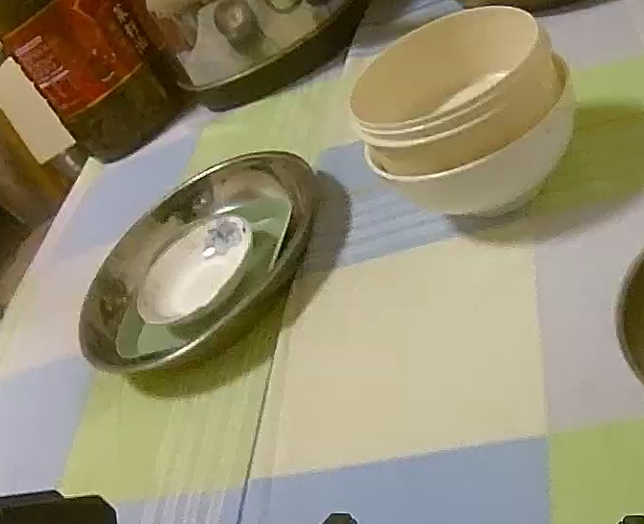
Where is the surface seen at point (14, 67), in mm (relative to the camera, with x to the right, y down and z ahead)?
(-788, -496, 1654)

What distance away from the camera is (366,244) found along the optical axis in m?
0.466

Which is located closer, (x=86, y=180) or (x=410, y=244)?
(x=410, y=244)

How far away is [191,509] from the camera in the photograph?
39.1cm

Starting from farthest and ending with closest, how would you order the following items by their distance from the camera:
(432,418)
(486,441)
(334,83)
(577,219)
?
(334,83) → (577,219) → (432,418) → (486,441)

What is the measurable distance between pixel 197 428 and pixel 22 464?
0.192m

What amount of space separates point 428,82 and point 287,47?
304 millimetres

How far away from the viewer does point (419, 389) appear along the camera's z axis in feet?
1.168

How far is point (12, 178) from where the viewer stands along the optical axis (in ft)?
7.691

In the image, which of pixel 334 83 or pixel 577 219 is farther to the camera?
pixel 334 83

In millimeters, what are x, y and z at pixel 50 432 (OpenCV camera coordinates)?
(-219, 124, 529)

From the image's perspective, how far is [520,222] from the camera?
402mm

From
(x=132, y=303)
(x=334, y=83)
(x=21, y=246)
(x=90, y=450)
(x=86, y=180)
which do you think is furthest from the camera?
(x=21, y=246)

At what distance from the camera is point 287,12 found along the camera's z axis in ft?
2.256

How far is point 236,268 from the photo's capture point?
1.618 ft

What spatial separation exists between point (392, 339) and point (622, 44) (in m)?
0.286

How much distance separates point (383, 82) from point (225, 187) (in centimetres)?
19.6

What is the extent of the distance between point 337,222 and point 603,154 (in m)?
0.186

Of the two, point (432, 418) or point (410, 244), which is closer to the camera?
point (432, 418)

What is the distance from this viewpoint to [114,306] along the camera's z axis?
1.827 feet

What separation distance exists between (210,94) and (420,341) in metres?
0.473

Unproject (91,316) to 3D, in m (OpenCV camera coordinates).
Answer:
(-0.183, 0.038, 0.546)

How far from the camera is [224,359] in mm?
468
